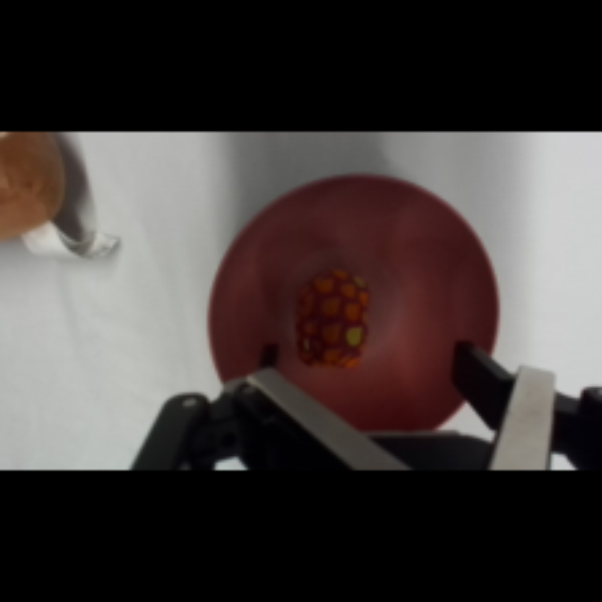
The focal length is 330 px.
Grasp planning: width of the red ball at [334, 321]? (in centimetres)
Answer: 4.3
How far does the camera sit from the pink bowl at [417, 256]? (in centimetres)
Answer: 22.3
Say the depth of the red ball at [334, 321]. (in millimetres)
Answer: 194
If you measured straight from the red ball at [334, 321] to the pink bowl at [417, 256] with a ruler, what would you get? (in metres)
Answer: 0.079
